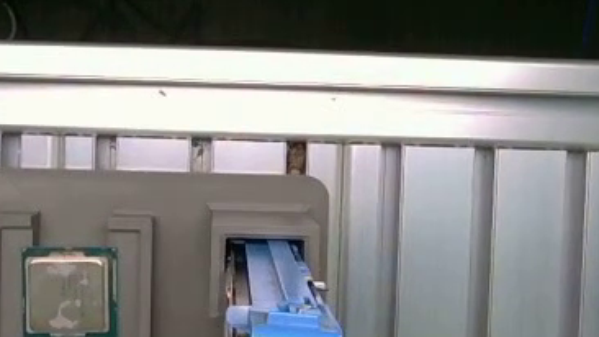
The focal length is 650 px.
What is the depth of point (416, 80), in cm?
27.2
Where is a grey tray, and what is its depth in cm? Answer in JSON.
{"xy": [162, 223], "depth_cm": 26.2}
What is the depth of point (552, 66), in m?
0.271
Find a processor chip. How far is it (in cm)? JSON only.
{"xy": [67, 293], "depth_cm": 25.1}
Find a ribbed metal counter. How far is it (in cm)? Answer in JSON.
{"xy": [537, 272], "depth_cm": 27.5}
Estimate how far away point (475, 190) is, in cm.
27.4
